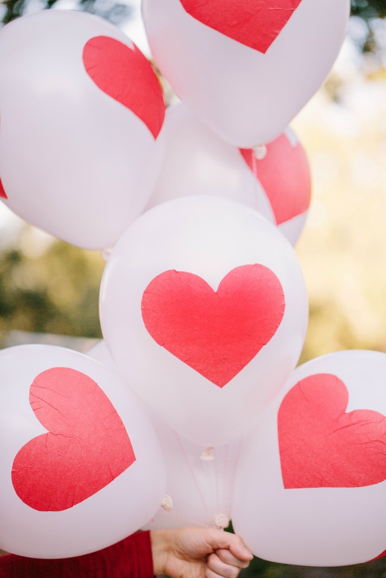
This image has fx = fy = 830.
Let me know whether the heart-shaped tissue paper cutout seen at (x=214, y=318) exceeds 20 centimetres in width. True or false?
false

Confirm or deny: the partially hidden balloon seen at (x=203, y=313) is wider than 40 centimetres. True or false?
false

